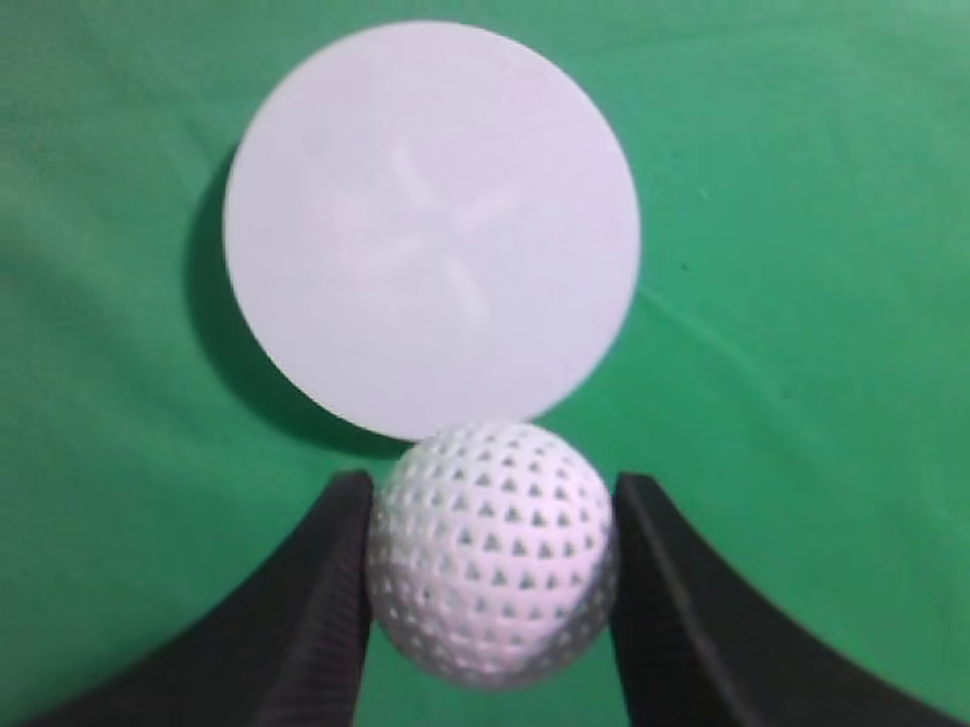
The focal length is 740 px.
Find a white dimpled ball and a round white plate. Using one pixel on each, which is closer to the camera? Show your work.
White dimpled ball: at (493, 536), depth ≈ 9.9 cm
Round white plate: at (432, 218), depth ≈ 21.7 cm
Comparison: 9.9 < 21.7
Closer: white dimpled ball
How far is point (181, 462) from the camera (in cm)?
23.1
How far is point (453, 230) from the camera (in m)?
0.22
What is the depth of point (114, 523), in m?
0.23
